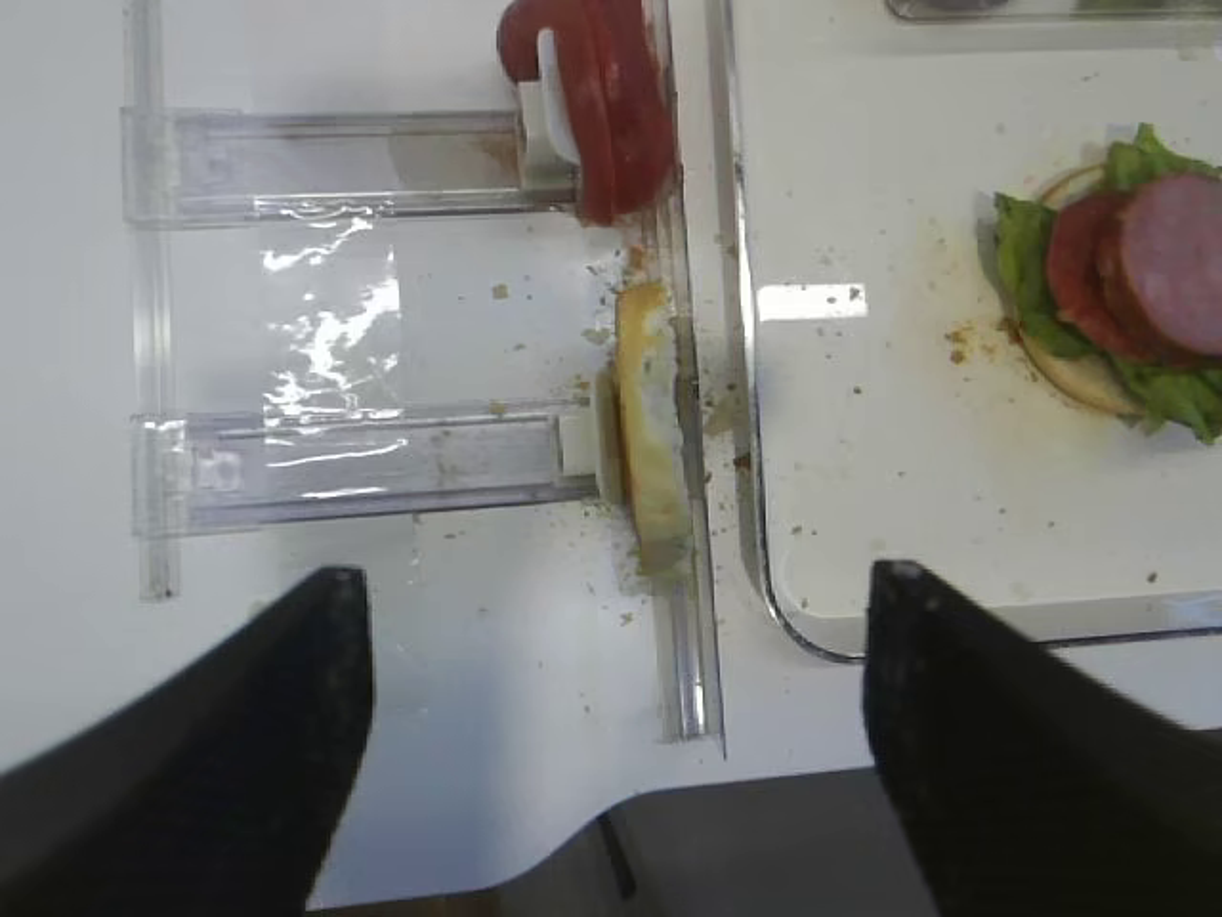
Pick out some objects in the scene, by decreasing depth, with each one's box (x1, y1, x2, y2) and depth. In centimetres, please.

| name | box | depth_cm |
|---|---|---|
| white tray | [729, 0, 1222, 657] | 33.3 |
| bread slice | [1020, 166, 1144, 418] | 32.8 |
| red tomato | [498, 0, 676, 225] | 28.0 |
| bread slice | [617, 283, 691, 575] | 23.8 |

